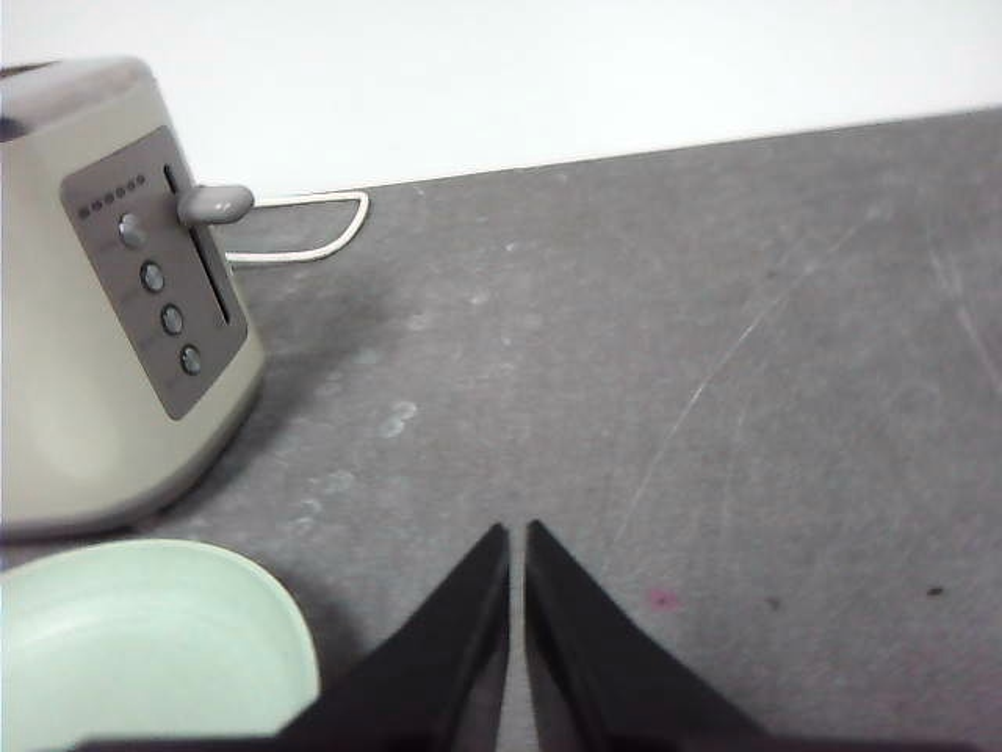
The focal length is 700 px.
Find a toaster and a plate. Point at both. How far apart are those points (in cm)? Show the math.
Toaster: pixel (94, 361), depth ≈ 28.3 cm
Plate: pixel (143, 643), depth ≈ 27.3 cm
Gap in the image plane ≈ 11.1 cm
Depth gap = 28.3 - 27.3 = 1.0 cm
Distance = sqrt(gap in the image plane^2 + depth gap^2) = sqrt(11.1^2 + 1.0^2) = 11.1 cm
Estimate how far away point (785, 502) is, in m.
0.28
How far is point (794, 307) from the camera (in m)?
0.41
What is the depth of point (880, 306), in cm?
39.8
